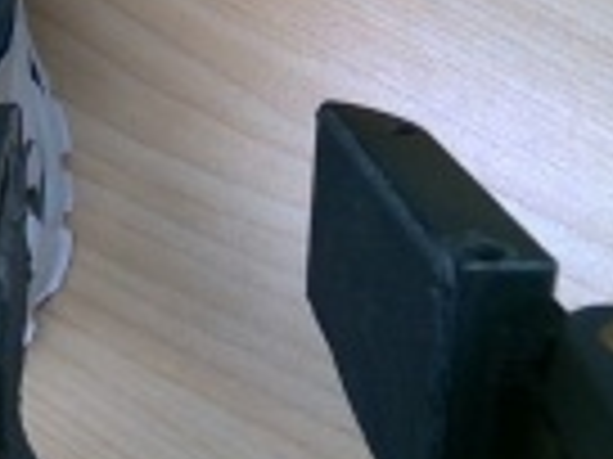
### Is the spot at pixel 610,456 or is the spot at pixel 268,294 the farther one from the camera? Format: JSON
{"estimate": "spot at pixel 268,294"}

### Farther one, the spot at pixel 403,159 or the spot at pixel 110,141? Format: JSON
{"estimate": "spot at pixel 110,141"}

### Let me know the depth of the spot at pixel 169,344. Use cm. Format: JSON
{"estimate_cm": 21}

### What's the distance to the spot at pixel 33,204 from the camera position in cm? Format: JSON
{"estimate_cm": 20}

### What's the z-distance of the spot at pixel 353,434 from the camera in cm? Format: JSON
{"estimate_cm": 22}

